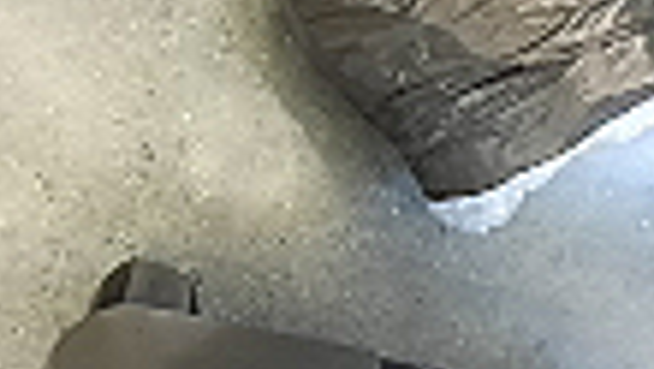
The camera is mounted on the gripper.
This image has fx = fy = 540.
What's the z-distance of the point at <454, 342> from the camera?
about 661 mm
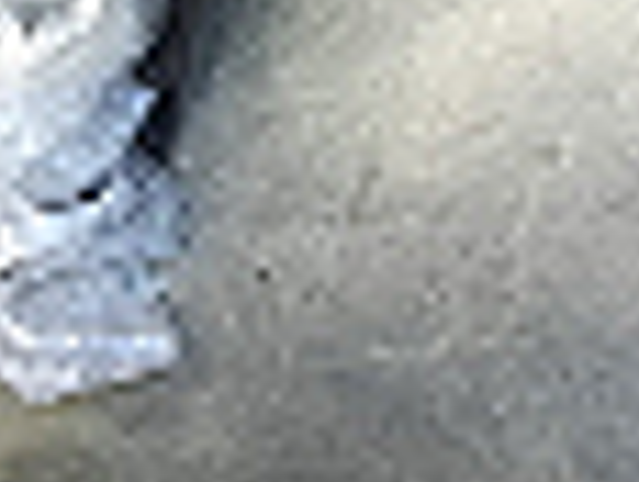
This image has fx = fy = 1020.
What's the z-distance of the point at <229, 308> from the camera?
about 512 mm
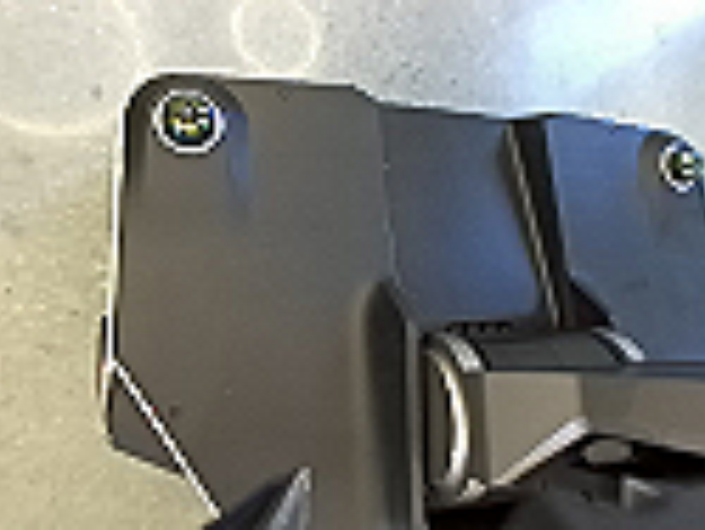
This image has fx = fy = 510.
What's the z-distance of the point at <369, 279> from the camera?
about 445 mm
